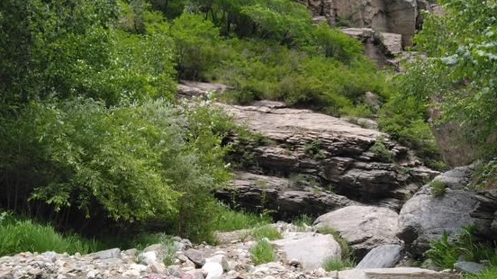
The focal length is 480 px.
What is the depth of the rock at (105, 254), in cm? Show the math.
Endpoints: (93, 255), (121, 252)
Actual size ≈ 37.6 cm
Apparent size = sqrt((121 - 93)^2 + (255 - 252)^2) = 28 px
Depth = focal length * actual size / apparent size = 480 * 37.6 / 28 = 644.6 cm
